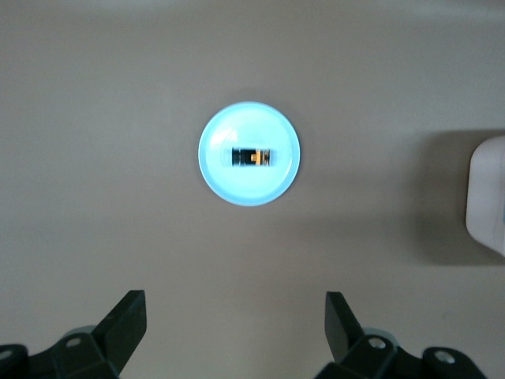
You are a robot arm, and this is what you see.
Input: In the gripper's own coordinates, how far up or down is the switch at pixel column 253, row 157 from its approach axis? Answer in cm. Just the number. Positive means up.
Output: +9.1
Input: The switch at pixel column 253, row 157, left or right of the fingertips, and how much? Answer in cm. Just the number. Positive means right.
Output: +0.7
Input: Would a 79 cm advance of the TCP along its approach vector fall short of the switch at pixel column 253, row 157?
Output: no
